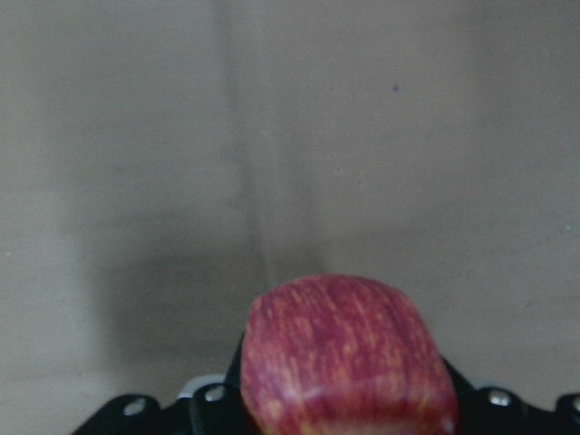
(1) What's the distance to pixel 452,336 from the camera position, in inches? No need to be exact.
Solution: About 6 inches.
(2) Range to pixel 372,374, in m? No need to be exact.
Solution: About 0.10 meters.
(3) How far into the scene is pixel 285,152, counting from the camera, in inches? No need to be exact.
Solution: About 6 inches.
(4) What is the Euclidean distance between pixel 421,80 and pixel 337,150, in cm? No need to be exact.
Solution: About 4 centimeters.
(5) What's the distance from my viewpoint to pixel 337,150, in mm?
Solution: About 157 millimeters.
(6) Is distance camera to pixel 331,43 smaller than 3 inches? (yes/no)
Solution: No.
